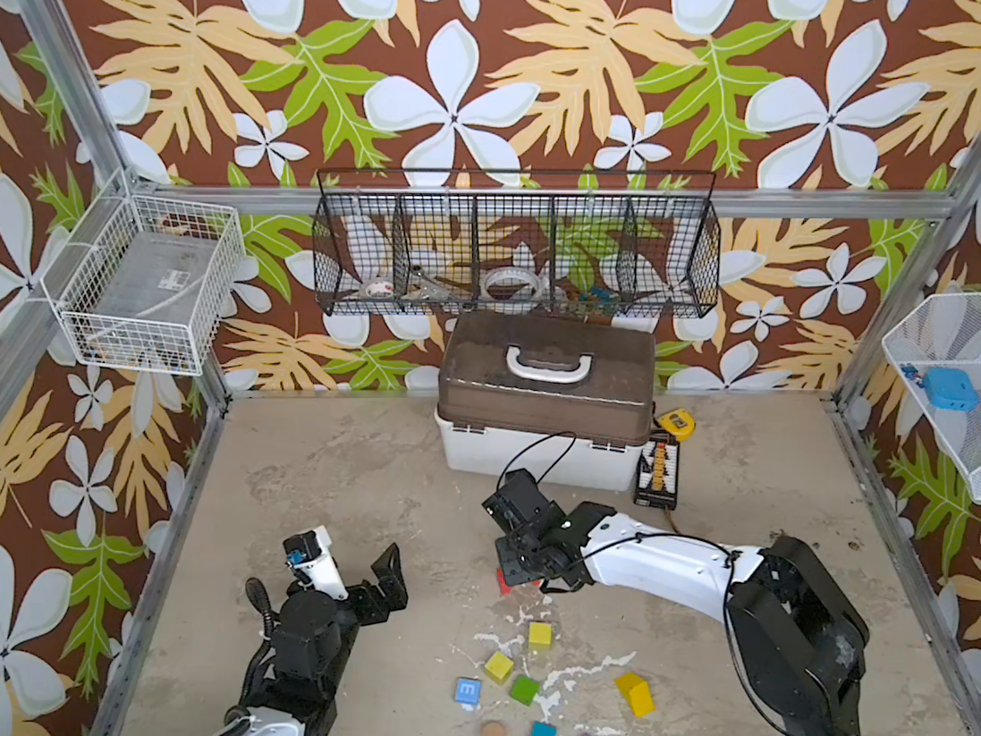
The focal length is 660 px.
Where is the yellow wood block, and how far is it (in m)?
(638, 693), 0.866 m
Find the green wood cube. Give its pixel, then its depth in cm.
(524, 689), 88.7 cm
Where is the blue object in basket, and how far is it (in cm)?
(951, 388), 86.9 cm
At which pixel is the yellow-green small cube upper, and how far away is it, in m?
(541, 635), 0.909 m
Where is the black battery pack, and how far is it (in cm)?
(656, 486), 107.6 cm
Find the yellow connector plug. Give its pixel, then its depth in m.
(677, 421), 1.159 m
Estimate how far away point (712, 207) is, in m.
0.916
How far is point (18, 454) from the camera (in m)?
0.743
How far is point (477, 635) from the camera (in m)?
0.932
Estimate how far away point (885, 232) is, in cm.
101.3
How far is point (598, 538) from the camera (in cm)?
66.1
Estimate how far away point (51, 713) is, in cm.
80.2
